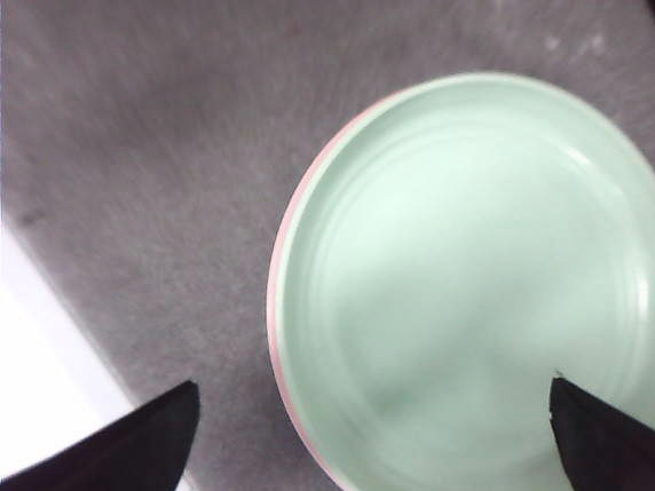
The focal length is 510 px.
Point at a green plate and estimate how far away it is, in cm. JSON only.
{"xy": [479, 245], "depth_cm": 25.0}
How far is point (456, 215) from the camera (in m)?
0.246
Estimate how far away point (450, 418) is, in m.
0.246
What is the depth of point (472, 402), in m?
0.250
